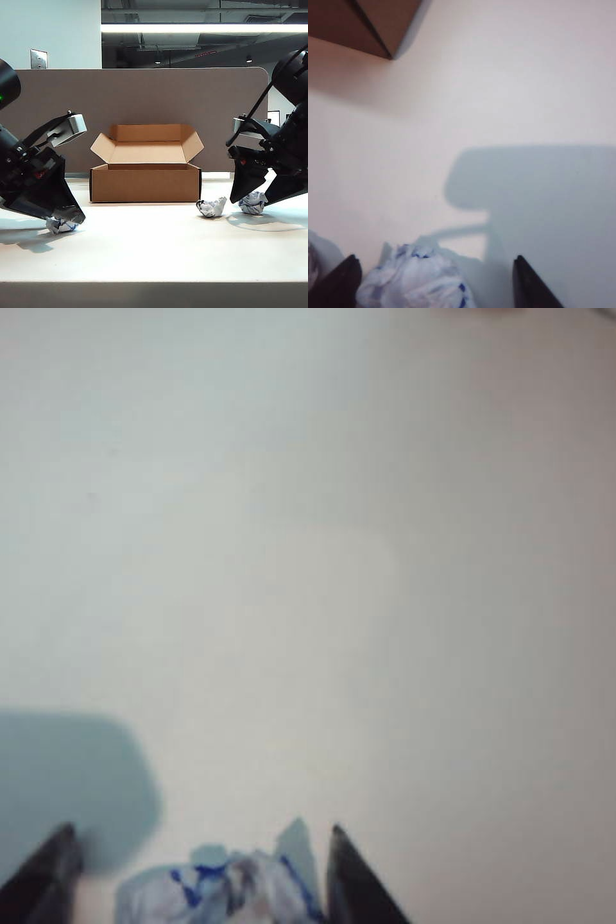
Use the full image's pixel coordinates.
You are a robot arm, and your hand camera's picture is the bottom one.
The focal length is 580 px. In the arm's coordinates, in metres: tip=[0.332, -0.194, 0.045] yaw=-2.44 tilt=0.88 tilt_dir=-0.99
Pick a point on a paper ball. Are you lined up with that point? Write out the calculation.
Paper ball: pixel (219, 892)
Spot straight below the gripper: (193, 849)
Offset right in the picture ≈ 0.006 m
Offset up in the picture ≈ -0.007 m
Picture right, in the arm's axes = (cos(yaw), sin(yaw)) = (cos(-2.44), sin(-2.44)) = (-0.764, -0.645)
Picture up, in the arm's axes = (-sin(yaw), cos(yaw)) = (0.645, -0.764)
Move = offset right × picture right + offset up × picture up = 0.006 × (-0.764, -0.645) + (-0.007) × (0.645, -0.764) = (-0.009, 0.001) m
Target = tip + move = (0.332, -0.194) + (-0.009, 0.001) = (0.323, -0.193) m
Distance to move = √((-0.009)² + 0.001²) = 0.009 m
Lined up (within 0.02 m)? 0.009 < 0.02, so yes
